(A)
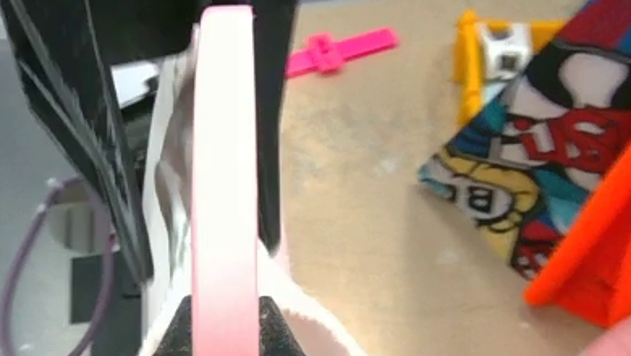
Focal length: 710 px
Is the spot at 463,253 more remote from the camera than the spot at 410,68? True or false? false
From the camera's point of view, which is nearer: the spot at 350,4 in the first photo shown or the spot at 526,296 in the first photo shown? the spot at 526,296 in the first photo shown
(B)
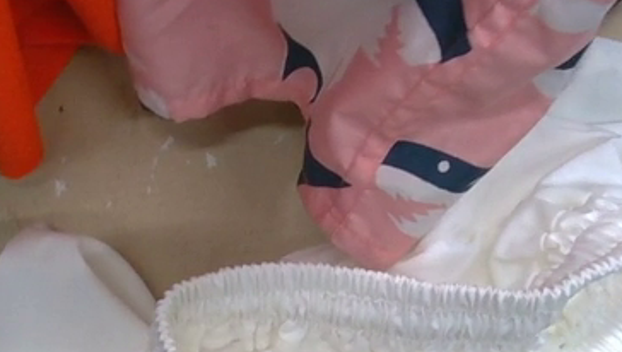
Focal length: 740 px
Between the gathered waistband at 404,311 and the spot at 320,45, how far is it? 0.112 m
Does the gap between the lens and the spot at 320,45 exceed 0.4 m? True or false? false
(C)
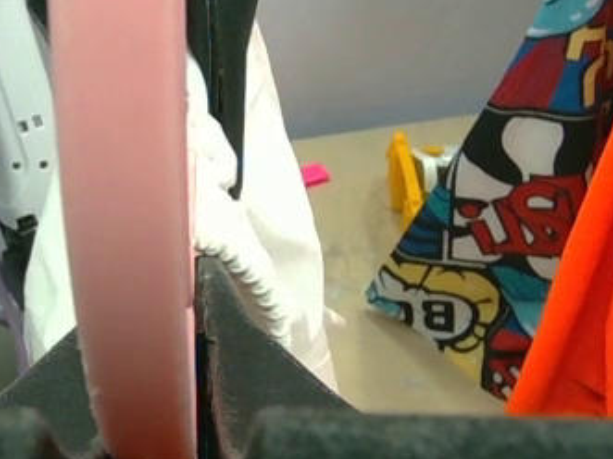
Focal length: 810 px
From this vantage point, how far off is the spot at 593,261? 0.500 m
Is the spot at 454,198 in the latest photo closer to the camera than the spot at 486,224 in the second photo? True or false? false
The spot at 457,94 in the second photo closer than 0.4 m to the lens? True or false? true
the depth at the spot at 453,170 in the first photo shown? 0.614 m
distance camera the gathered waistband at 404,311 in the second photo 0.252 m
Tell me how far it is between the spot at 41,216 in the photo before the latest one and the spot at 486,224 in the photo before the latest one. 0.193 m
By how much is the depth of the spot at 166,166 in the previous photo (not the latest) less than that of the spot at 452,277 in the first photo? 0.258 m
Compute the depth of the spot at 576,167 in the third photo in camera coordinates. 0.516 m
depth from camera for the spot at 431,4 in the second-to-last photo 0.234 m
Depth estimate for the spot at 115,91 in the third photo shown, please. 0.053 m
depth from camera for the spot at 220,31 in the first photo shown 0.100 m
